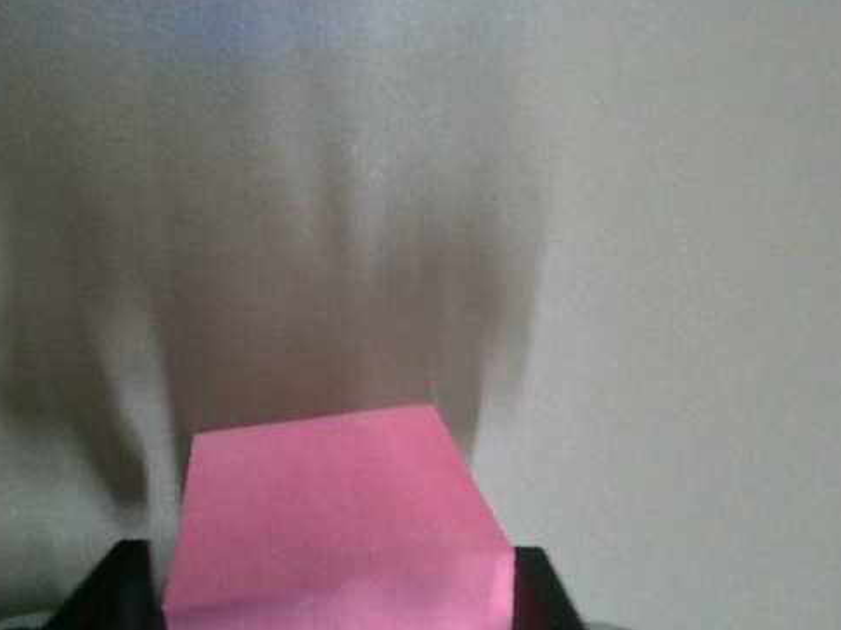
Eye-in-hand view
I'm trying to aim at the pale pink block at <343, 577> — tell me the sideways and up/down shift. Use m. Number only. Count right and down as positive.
(+0.005, -0.026)
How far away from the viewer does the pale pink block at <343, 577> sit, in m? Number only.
0.112
